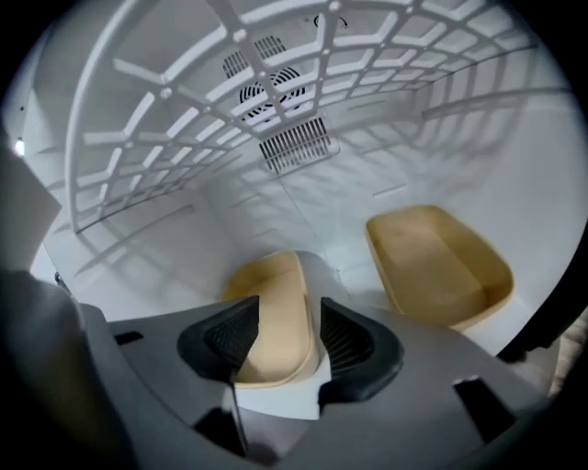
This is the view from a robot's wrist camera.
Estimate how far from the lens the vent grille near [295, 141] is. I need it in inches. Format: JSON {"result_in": 6}
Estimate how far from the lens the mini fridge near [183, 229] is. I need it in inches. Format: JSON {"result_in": 6}
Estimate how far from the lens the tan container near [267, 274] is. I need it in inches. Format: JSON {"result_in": 9}
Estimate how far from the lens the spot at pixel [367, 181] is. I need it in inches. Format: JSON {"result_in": 7}
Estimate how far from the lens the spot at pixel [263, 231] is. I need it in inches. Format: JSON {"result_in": 9}
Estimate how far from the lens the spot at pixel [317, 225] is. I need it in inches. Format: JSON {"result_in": 8}
